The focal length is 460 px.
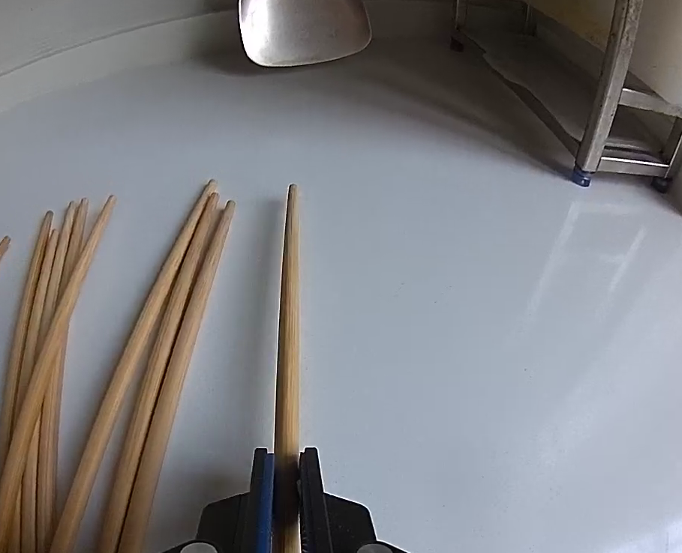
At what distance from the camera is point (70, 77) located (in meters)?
0.36

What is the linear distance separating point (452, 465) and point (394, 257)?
0.295 feet

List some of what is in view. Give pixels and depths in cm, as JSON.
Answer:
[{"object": "steel rack", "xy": [611, 44], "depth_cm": 17.8}, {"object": "metal spatula", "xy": [301, 18], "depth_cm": 30.0}]

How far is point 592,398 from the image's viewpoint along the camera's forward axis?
0.489 ft

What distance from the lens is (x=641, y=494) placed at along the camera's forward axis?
123 mm

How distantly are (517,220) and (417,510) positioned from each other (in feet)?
0.48

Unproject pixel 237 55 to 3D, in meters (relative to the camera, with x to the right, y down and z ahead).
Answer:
(-0.083, -0.199, 0.368)

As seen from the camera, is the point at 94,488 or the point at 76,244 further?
the point at 76,244

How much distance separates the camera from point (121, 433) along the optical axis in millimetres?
137

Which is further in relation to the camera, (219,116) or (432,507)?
(219,116)

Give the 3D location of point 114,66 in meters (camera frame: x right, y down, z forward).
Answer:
(-0.199, -0.206, 0.363)

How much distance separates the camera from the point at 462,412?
146 millimetres

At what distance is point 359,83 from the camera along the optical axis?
31.4 cm

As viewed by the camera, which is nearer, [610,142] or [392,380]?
[392,380]

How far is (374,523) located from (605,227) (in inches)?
7.38

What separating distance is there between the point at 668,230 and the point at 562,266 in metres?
0.10

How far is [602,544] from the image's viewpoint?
0.372 feet

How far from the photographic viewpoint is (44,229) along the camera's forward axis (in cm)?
21.0
